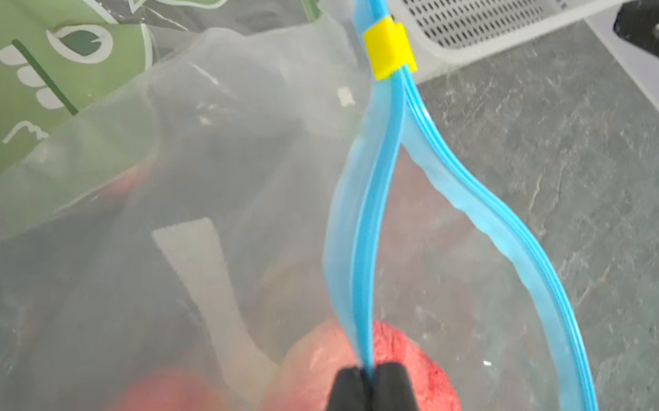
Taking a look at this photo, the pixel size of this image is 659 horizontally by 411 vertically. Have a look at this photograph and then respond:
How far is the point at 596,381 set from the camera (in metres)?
0.480

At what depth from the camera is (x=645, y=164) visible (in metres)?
0.594

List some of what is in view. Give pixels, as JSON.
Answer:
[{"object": "yellow slider", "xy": [389, 46]}]

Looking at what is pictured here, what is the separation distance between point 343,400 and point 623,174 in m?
0.593

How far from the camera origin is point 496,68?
0.581m

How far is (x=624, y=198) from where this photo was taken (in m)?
0.565

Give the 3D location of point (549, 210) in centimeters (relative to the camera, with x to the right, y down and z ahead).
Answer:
(22.6, 0.2, 53.1)

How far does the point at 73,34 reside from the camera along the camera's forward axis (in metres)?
0.367

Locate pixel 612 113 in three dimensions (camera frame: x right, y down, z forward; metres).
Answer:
(0.345, -0.106, 0.611)

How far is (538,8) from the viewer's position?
2.079 feet

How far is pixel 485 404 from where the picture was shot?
1.456 feet

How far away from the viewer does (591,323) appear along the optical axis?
19.59 inches

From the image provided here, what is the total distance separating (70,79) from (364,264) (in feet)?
1.121

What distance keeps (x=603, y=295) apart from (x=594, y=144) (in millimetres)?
165
